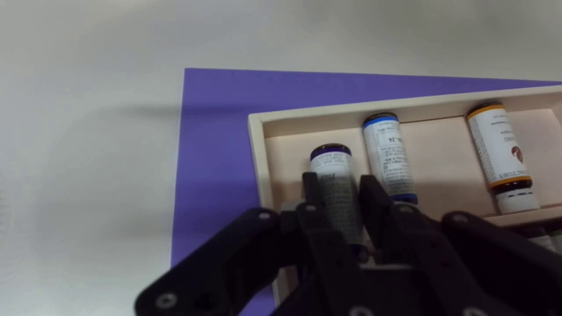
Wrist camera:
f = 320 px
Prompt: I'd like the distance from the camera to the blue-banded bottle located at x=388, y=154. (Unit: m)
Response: 0.203m

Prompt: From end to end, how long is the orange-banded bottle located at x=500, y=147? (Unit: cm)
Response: 7.7cm

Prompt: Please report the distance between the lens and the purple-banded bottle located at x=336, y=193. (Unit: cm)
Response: 17.1cm

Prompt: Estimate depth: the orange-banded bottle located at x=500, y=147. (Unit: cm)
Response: 21.8cm

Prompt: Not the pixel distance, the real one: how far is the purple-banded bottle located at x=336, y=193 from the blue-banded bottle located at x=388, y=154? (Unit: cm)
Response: 5.4cm

